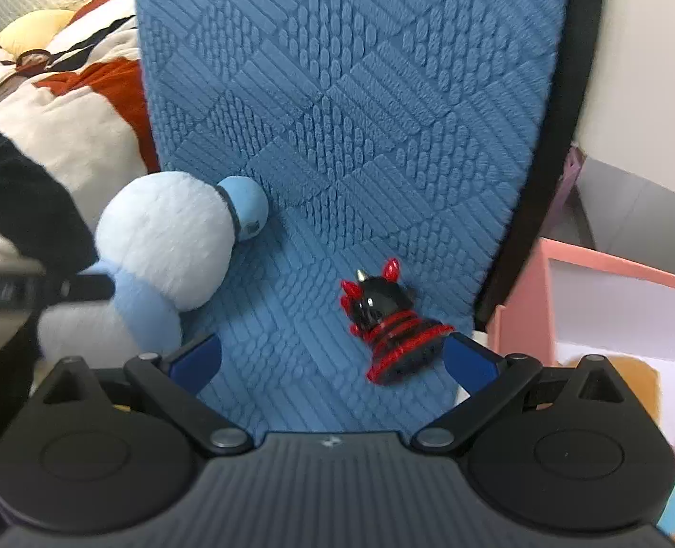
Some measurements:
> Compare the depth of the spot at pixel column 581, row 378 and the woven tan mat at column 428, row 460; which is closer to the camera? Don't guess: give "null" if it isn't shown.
null
> Guess how far the blue mat at column 351, row 100 is from the lens. Round it. Write numbers in words. Don't guess: give "null" if it isn't shown.
Twenty-two centimetres
